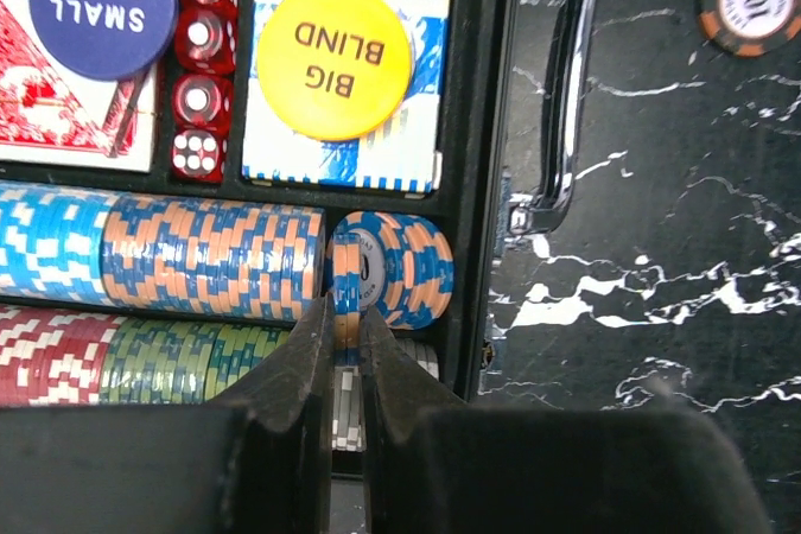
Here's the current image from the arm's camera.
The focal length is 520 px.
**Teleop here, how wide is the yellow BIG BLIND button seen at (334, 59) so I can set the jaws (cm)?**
4.8 cm

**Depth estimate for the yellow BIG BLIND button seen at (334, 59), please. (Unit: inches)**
6.3 in

